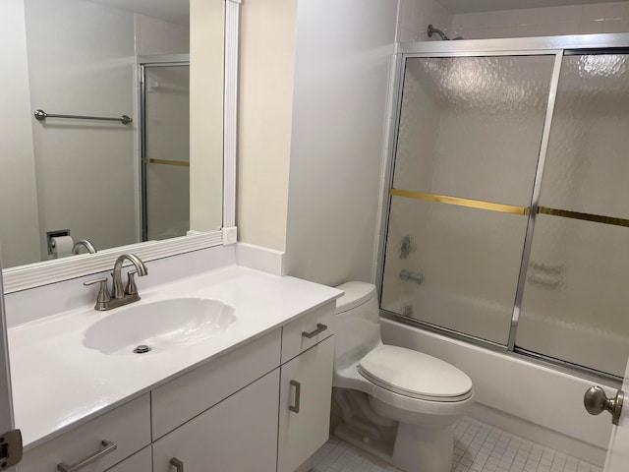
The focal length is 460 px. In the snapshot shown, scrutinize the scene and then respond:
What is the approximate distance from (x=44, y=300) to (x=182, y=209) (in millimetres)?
608

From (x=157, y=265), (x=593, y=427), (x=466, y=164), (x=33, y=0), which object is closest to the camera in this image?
(x=33, y=0)

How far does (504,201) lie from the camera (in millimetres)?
2312

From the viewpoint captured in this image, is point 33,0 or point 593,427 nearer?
point 33,0

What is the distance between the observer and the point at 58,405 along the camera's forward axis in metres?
0.94

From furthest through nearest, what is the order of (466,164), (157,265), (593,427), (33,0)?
(466,164), (593,427), (157,265), (33,0)

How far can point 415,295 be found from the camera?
2633 millimetres

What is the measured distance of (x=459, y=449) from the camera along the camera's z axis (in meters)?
2.17

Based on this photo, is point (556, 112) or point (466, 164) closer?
point (556, 112)

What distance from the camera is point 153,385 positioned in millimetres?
1050

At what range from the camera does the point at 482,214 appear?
2.37m

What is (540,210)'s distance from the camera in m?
2.21

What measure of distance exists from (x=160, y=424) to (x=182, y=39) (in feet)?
4.32

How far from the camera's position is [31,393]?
98cm

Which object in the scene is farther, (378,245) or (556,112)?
(378,245)

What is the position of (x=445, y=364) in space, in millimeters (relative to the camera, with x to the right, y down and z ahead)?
(590, 576, 2084)

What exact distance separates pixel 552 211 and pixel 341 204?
101 cm

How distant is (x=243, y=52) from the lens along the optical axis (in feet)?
6.13

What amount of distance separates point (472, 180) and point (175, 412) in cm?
198

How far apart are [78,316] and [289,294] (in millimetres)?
686

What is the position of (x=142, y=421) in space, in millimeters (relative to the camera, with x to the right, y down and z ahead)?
(-391, 423, 1059)

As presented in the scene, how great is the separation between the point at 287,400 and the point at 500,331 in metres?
1.32

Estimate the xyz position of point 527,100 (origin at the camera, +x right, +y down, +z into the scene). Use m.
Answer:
(1.02, -0.65, 2.22)
